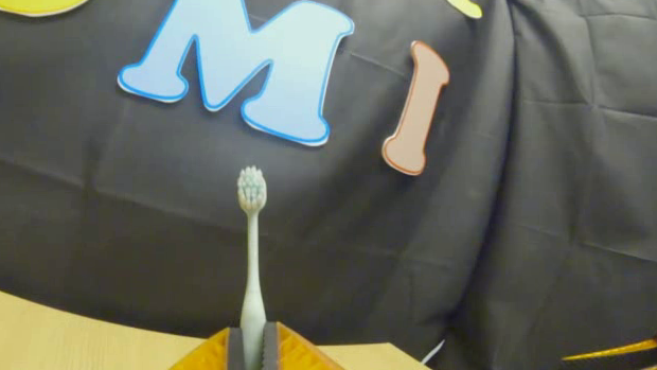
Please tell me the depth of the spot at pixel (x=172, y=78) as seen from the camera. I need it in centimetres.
51.5 cm
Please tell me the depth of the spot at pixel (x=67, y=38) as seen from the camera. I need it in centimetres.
40.0 cm
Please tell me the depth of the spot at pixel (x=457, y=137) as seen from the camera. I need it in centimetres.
87.4 cm
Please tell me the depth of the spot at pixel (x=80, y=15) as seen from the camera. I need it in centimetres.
40.5 cm
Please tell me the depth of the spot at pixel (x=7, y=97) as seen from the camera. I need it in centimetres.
35.2 cm
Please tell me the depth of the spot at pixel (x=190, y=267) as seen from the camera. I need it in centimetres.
56.0 cm
